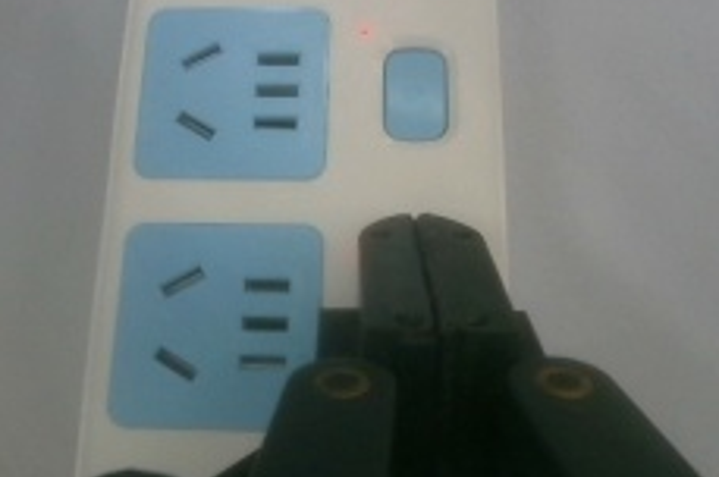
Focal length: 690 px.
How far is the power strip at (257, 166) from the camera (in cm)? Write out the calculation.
Real size ≈ 6.9 cm
Endpoints: (111, 166), (500, 166)
Size in the image = 500 − 111 = 389 px
Distance from the camera = focal length × real size / size in the image = 690 × 6.9 / 389 = 12.2 cm
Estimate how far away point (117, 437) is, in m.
0.109
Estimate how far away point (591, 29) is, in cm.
15.8
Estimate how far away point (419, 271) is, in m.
0.085
